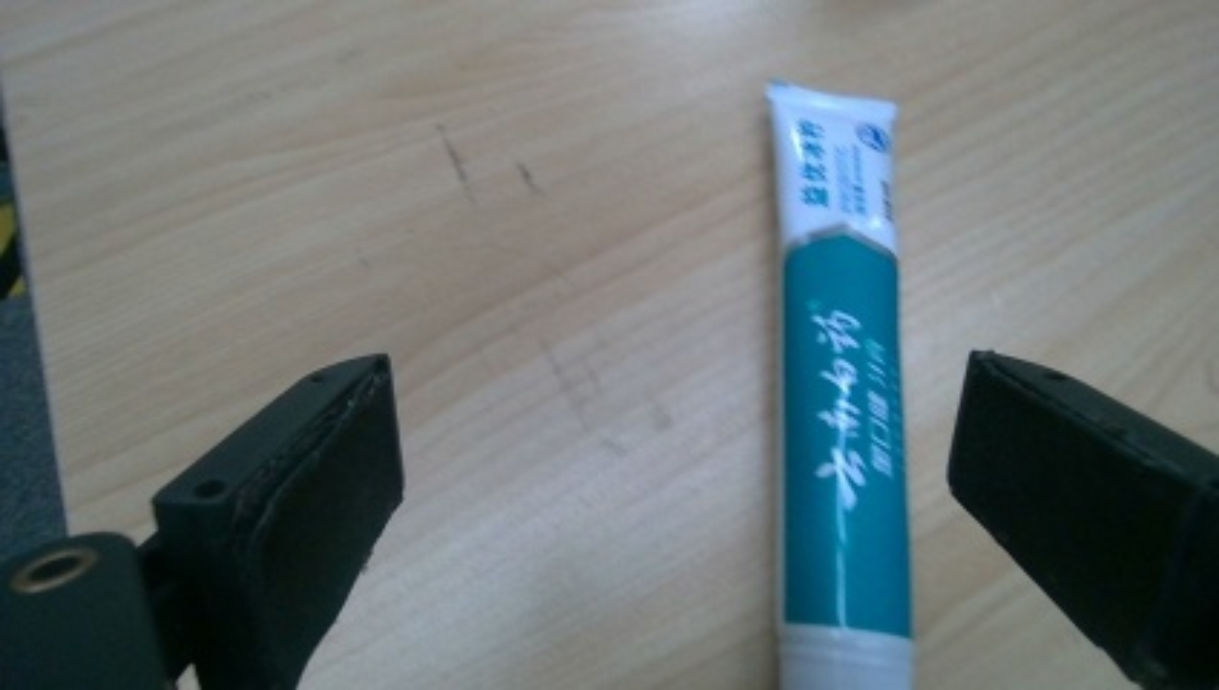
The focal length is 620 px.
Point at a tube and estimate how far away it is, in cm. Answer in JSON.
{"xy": [843, 536], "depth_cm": 14.2}
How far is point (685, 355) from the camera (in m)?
0.190
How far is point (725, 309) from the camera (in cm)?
19.6
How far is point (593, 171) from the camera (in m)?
0.221
